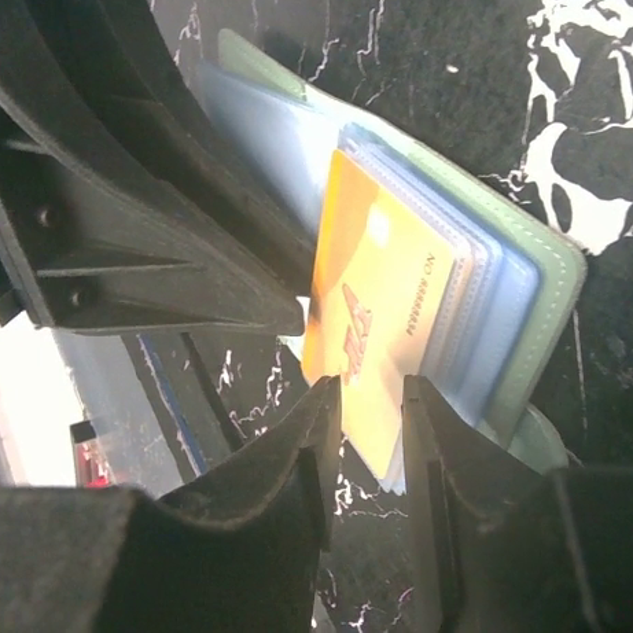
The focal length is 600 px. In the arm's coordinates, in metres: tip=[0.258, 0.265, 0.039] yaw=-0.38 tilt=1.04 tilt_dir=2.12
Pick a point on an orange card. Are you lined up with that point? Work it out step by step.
Orange card: at (372, 291)
Spot straight below the gripper: (448, 359)
Gap right in the image ~ -0.014 m
Gap up in the image ~ 0.019 m
Image right, in the arm's axes = (cos(yaw), sin(yaw)) = (cos(-0.38), sin(-0.38)) = (0.929, -0.371)
Image up, in the arm's axes = (-sin(yaw), cos(yaw)) = (0.371, 0.929)
Move = gap right * image right + gap up * image up = -0.014 * (0.929, -0.371) + 0.019 * (0.371, 0.929) = (-0.006, 0.023) m
Goal = tip + move = (0.258, 0.265) + (-0.006, 0.023) = (0.252, 0.288) m
Length of the move = sqrt((-0.006)**2 + 0.023**2) = 0.024 m
Lined up (within 0.02 m)? 0.024 >= 0.02, so no
